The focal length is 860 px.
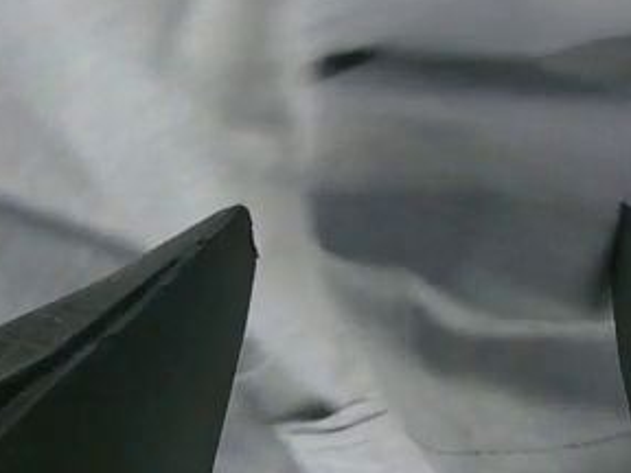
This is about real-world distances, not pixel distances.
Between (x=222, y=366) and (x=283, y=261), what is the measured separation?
0.06m

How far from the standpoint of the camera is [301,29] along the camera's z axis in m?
0.17

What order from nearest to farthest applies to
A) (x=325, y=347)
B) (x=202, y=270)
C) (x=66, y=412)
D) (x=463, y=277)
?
(x=66, y=412) < (x=202, y=270) < (x=463, y=277) < (x=325, y=347)

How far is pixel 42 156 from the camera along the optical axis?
0.23 meters

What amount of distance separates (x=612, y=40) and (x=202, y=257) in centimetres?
7.7

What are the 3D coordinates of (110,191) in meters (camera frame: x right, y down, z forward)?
(-0.050, -0.012, 0.225)

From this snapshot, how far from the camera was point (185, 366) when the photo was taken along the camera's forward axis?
12.1cm

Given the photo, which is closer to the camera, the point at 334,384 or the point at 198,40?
the point at 198,40

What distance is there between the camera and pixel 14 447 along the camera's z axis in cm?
7.9

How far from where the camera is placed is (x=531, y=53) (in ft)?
0.48

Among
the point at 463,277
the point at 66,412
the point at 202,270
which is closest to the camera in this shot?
the point at 66,412

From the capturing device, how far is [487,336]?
0.17 metres

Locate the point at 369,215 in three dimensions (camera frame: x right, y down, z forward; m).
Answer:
(0.011, -0.004, 0.170)

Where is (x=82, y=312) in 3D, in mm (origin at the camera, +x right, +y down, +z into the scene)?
(-26, 8, 103)

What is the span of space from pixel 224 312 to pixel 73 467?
0.05m

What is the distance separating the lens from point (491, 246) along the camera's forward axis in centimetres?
16.1

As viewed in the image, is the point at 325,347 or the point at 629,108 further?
the point at 325,347

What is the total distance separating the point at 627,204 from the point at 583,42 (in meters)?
0.03

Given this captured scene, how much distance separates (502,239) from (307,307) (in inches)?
2.26

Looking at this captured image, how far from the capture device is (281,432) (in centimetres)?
24.3

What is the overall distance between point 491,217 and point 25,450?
0.325 ft

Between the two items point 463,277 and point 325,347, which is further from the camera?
point 325,347

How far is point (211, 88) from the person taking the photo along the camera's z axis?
0.18 m
